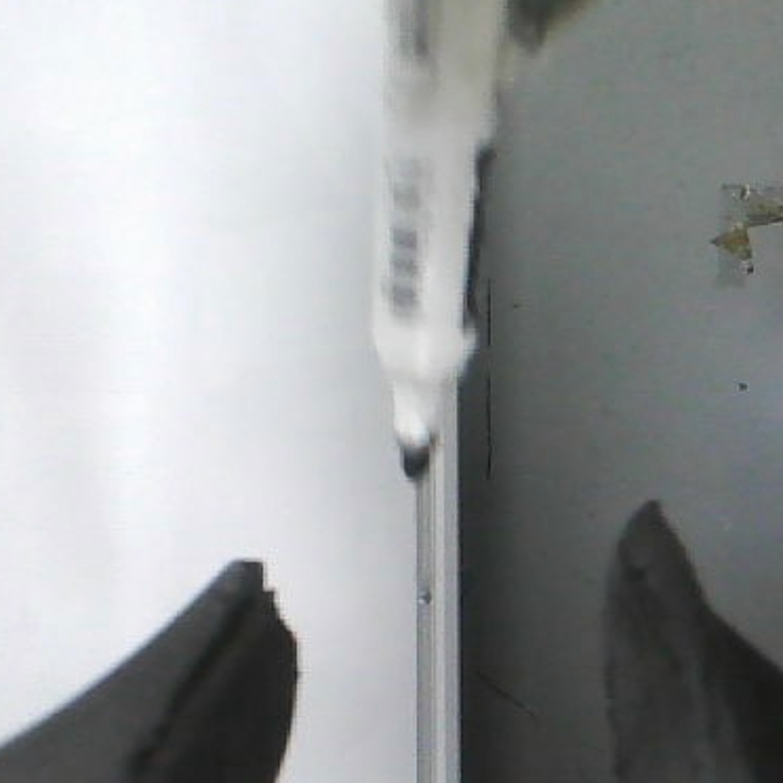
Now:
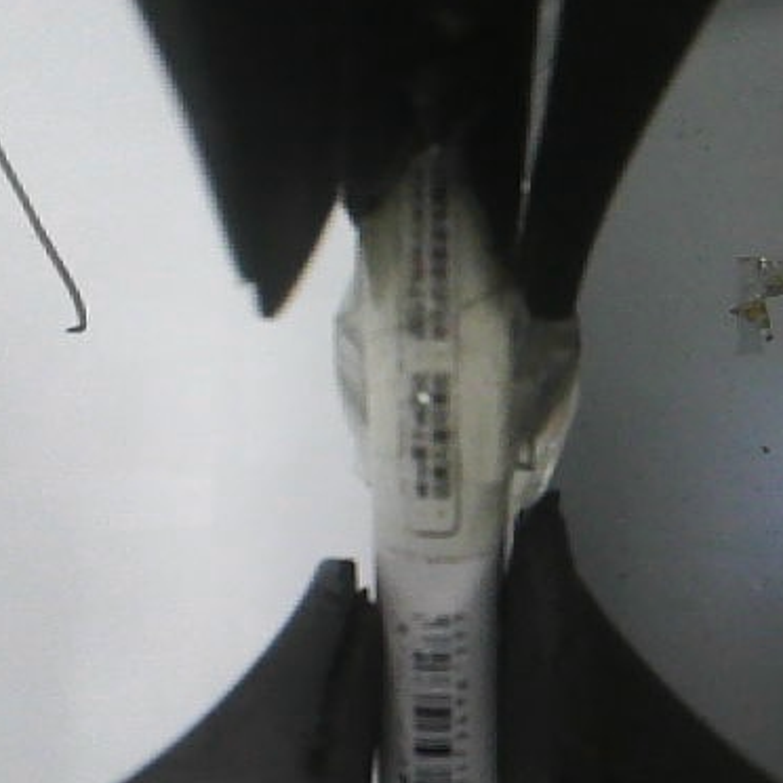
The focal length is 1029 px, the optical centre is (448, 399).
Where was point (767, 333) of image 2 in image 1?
[748, 265]
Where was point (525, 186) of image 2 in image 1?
moved
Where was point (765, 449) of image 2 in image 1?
[741, 385]
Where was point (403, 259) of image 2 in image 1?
moved
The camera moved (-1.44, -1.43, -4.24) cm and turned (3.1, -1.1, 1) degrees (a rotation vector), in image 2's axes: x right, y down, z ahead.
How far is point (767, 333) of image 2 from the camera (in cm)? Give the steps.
Same point in image 1: (748, 265)
Lens distortion: small
With the camera's turn undone = (748, 265) rotated by (-3.1, 1.1, -1) degrees = (766, 315)
Shift in y = 315 - 333 = -18 px
Pixels from centre = 315 - 399 = -84 px
Depth = (focal length × move down - pixels from centre × move ahead) / shift = (1029 × (-1.43) - (-84) × (-4.24)) / (-18) = (-1471.47 - 356.16) / (-18) = -1827.63 / (-18) = 101.5 cm
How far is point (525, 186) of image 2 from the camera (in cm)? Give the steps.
Same point in image 1: it moved, so can't triangulate
Depth ≈ 9.9 cm
